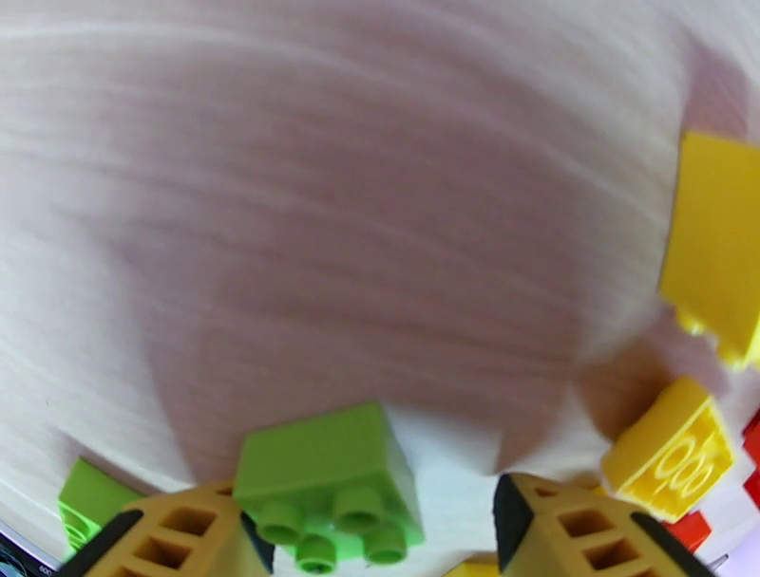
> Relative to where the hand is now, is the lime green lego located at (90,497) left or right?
Left.
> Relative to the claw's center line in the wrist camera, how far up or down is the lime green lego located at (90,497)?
Down by 0.5 centimetres.
